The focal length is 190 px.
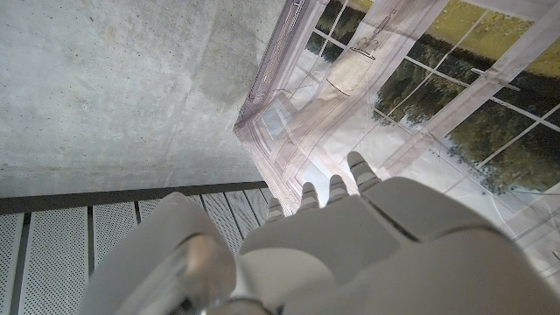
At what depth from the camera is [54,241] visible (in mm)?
908

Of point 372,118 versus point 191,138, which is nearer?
point 372,118

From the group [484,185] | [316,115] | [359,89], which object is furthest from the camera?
[316,115]

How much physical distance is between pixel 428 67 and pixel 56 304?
1483mm

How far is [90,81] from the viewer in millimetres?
737

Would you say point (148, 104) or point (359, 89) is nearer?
point (359, 89)

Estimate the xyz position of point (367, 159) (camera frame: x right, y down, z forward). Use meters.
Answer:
(0.224, -0.006, 0.479)

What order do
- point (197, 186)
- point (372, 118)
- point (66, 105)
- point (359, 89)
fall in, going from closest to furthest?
point (372, 118)
point (359, 89)
point (66, 105)
point (197, 186)

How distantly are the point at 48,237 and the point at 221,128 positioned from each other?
93.9cm

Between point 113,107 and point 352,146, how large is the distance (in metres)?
0.971

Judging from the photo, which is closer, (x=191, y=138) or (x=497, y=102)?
(x=497, y=102)

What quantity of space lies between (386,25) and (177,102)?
2.961ft

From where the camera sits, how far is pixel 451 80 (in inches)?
16.36

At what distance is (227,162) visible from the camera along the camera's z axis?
147.8cm

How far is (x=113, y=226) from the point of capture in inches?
41.71

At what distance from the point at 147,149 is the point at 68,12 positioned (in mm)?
590

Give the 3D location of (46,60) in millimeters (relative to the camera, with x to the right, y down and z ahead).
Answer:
(-755, -308, 643)

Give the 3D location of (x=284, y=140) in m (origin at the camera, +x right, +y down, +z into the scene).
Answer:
(0.032, -0.073, 0.706)

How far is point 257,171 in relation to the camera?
178.3cm

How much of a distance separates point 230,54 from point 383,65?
27.32 inches

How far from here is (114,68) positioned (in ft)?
2.449

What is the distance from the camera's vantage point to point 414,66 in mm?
472

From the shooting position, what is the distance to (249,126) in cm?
91.3
